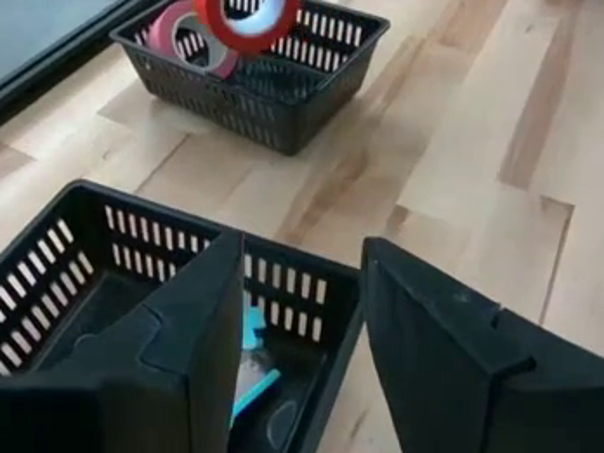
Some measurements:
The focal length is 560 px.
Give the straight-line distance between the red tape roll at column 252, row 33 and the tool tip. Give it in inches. That's about 10 inches.
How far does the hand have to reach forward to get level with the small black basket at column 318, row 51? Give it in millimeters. 312 millimeters from the fingertips.
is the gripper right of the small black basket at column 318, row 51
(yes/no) no
